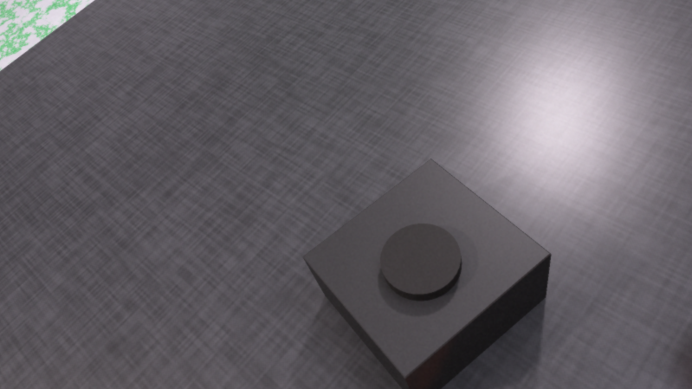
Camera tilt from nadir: 38°
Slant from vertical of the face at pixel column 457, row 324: 89°
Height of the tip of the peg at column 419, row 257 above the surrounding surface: 7 millimeters
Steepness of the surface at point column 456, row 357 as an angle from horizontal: 90°
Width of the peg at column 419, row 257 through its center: 35 millimeters
